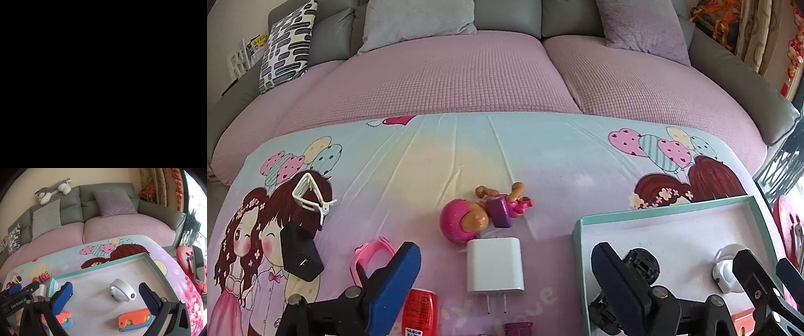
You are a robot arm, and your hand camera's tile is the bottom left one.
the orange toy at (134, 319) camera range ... 11.0 cm.
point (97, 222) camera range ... 59.3 cm.
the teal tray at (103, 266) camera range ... 21.3 cm.
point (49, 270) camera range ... 25.6 cm.
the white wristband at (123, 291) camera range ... 13.4 cm.
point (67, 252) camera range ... 33.0 cm.
